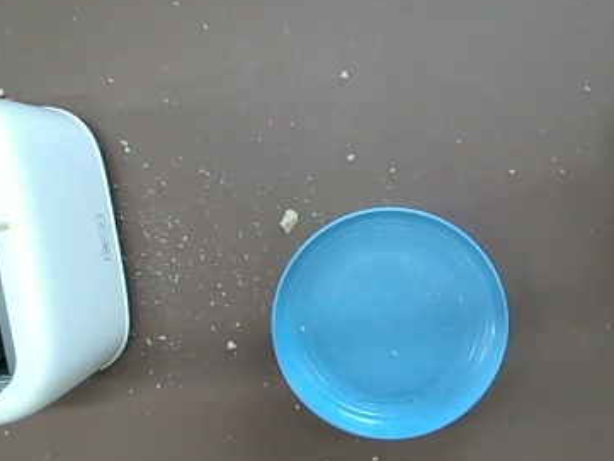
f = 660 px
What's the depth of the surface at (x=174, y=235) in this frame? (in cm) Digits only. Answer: 57.9
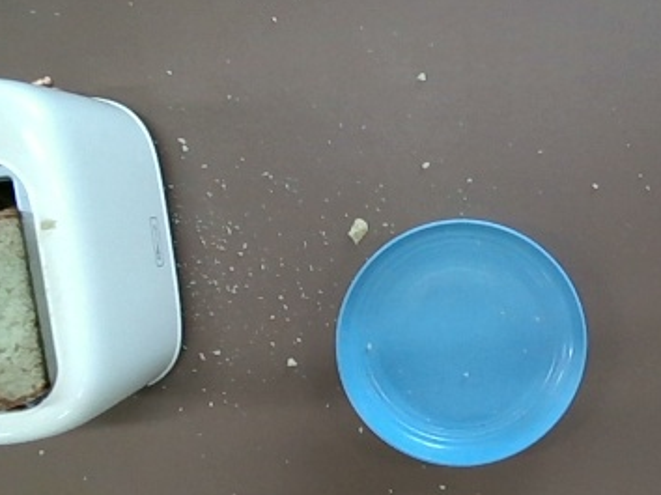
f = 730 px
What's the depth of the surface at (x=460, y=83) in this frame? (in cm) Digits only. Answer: 56.9
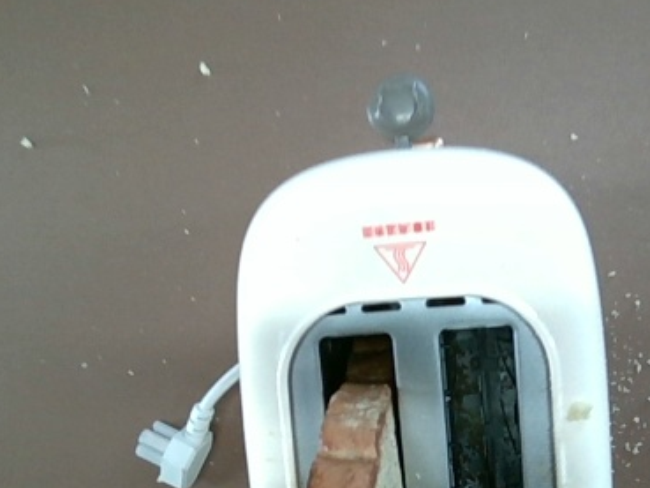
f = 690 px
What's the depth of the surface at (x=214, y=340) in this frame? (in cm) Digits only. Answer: 40.8
